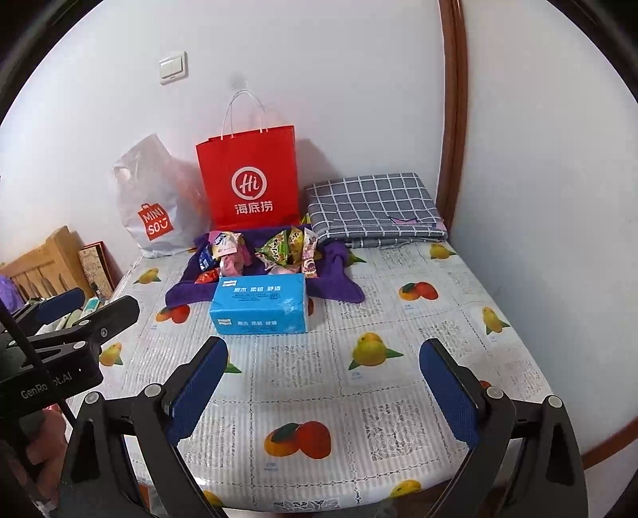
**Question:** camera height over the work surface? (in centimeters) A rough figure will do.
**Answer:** 32 centimetres

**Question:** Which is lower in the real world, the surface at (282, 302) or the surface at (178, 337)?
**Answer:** the surface at (178, 337)

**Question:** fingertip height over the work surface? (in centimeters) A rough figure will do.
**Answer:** 21 centimetres

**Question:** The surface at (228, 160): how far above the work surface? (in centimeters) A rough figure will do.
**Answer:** 22 centimetres

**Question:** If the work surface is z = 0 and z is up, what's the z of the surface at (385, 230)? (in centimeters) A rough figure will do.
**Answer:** 4 centimetres

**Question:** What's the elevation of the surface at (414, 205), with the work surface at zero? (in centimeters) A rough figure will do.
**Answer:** 6 centimetres

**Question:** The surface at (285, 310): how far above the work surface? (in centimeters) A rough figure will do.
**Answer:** 5 centimetres

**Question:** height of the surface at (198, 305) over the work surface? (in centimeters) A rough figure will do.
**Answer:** 0 centimetres

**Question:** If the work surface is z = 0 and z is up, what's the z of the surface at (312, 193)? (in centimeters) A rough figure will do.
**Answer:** 8 centimetres

